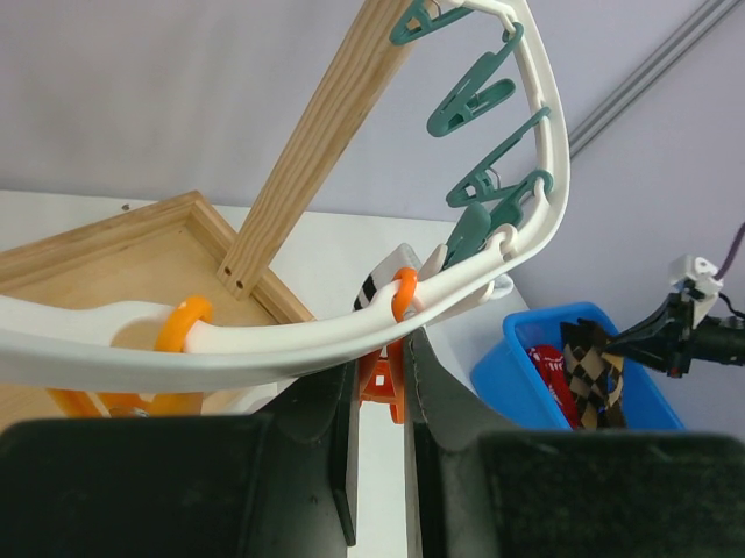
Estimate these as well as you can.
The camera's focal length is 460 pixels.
- How far is the orange clip at [378, 384] from where the picture was taken?
- It's about 13.3 cm away.
- How far is the teal clip at [463, 104] from where the picture was taken?
- It's about 25.8 cm away.
- In this wrist-cam shot, is the teal clip at [463, 104] on the left or the right side of the fingers?
- From what I can see, right.
